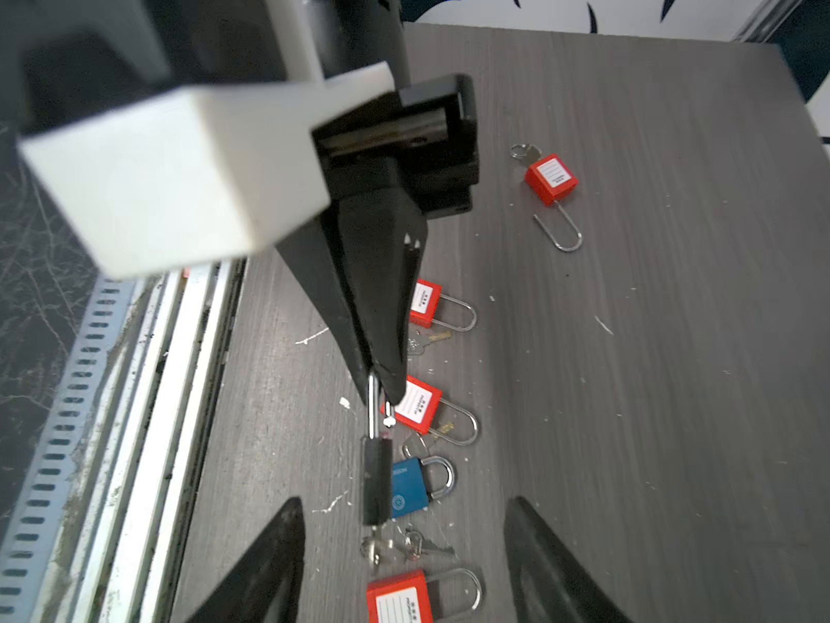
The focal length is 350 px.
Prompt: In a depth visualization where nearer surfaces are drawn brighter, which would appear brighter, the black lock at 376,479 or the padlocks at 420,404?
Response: The black lock.

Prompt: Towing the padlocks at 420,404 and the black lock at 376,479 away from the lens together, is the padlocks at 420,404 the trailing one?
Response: No.

